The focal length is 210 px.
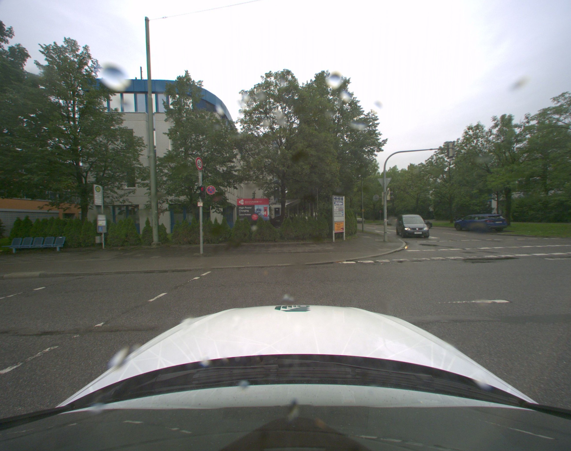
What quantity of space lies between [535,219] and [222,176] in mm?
38578

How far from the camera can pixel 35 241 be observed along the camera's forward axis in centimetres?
1181

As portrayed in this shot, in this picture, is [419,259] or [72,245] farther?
[72,245]

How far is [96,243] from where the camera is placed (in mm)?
12163

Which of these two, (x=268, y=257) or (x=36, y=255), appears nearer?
(x=268, y=257)

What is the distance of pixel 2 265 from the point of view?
346 inches

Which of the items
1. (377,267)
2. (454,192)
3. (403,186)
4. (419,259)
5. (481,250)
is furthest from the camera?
(403,186)

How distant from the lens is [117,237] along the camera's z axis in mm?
12225

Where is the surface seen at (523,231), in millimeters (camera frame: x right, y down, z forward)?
(18551, 596, 16951)

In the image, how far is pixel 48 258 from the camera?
997cm

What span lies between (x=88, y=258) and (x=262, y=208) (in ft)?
28.8

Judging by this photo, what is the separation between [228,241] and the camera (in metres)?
12.8

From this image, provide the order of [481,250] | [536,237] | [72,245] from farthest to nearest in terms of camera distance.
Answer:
1. [536,237]
2. [72,245]
3. [481,250]

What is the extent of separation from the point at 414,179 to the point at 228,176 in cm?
3343

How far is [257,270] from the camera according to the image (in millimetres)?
7067

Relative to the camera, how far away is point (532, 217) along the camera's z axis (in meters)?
27.5

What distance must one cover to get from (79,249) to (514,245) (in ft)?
76.4

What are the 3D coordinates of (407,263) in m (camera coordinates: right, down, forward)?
(4.09, 1.35, 7.40)

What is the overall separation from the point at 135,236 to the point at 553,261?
1830 cm

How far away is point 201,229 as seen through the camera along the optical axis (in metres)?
10.1

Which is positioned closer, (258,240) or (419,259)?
(419,259)

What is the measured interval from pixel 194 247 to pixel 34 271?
5726mm

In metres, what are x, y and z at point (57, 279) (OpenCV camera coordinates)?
(-7.24, 1.69, 6.67)
